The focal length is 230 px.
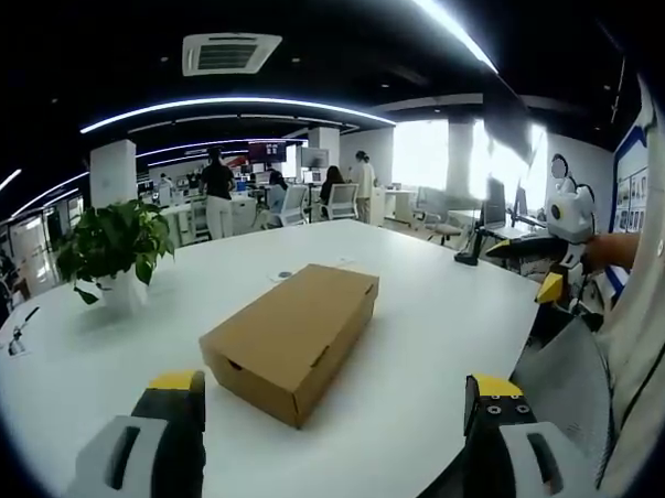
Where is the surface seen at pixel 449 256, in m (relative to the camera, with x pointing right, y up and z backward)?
(0.462, -0.022, -0.838)

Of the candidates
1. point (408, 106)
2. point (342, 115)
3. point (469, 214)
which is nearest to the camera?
point (469, 214)

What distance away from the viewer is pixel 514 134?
2.453ft

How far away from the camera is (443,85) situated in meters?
3.01

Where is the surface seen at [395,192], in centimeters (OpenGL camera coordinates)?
(128.1, 118.1, -456.1)

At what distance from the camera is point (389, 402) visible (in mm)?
263

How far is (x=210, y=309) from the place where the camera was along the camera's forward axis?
1.584 feet

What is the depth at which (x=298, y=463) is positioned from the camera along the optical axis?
0.576 ft

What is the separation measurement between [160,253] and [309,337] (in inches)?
20.81

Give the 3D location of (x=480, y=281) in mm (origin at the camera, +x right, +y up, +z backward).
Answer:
(466, -94, -621)

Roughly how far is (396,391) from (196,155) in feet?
23.22

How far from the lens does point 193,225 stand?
2.69 metres

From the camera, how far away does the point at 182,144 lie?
483.5 centimetres

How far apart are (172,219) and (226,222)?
830mm

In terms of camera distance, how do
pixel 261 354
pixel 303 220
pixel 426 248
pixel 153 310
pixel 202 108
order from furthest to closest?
pixel 202 108, pixel 303 220, pixel 426 248, pixel 153 310, pixel 261 354

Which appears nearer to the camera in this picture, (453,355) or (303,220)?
(453,355)

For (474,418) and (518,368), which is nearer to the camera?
(474,418)

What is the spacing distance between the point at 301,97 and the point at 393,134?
247.5 cm

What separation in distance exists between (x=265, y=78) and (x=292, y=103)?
0.92m

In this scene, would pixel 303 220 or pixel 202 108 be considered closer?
pixel 303 220

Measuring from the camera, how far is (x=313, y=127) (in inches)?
226.12

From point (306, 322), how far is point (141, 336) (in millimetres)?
396

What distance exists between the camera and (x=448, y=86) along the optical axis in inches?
117.81
